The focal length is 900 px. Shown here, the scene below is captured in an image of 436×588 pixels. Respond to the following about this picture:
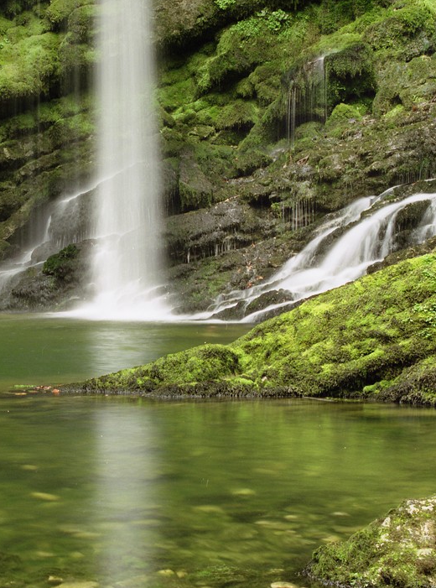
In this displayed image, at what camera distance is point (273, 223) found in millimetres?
18661

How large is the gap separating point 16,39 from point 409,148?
14.6 metres

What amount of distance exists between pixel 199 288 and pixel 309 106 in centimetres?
713

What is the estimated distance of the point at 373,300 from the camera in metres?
6.95

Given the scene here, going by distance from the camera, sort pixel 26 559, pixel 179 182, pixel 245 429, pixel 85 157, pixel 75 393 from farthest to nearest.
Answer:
pixel 85 157 > pixel 179 182 > pixel 75 393 > pixel 245 429 > pixel 26 559

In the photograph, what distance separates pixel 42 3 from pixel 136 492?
2588cm

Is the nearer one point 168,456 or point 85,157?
point 168,456

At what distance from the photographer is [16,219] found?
77.8 feet

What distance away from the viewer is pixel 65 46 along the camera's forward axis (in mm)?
26248

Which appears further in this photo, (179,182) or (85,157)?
(85,157)

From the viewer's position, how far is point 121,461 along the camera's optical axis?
196 inches

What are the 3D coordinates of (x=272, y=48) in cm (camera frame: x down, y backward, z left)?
(-686, -2473, -153)

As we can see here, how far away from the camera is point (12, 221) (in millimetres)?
23729

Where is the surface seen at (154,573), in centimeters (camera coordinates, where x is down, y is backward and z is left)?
(99, -326, 22)

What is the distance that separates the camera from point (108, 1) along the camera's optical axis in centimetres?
2658

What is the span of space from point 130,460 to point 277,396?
208cm

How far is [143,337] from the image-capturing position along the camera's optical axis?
1264 centimetres

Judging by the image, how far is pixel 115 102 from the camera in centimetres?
2623

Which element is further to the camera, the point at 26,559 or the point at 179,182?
the point at 179,182

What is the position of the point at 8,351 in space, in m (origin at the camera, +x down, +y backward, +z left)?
(0.71, -11.15, 2.57)

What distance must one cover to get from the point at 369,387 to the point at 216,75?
19.6 meters

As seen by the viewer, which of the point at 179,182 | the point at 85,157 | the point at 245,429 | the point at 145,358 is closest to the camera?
the point at 245,429

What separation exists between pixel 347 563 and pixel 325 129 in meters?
18.8
